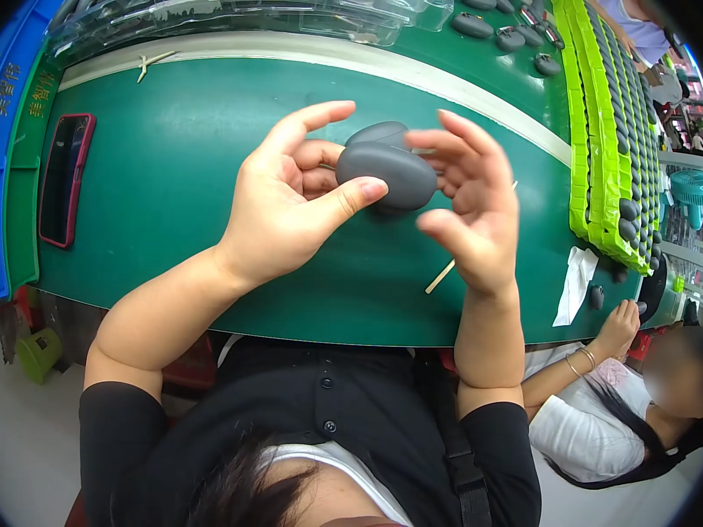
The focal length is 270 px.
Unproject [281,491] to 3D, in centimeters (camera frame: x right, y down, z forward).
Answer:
(-4.7, 16.2, 13.6)

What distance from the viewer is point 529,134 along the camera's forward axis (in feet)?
0.941

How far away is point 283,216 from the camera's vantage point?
148 mm

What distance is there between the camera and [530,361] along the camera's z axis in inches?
19.67

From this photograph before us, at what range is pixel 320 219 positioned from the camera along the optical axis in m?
0.152

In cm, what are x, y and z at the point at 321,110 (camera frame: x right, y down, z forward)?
(-1.7, -9.5, 14.8)

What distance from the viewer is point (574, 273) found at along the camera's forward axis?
356 mm

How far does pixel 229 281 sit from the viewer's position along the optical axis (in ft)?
0.544

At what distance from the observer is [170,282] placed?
6.77 inches

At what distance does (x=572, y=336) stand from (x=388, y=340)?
45.8cm

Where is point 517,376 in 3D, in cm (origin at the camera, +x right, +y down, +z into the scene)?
(20.9, 13.7, 26.9)

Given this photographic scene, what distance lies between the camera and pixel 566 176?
0.321m

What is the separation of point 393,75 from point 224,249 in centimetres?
24.7

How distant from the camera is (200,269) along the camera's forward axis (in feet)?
0.549
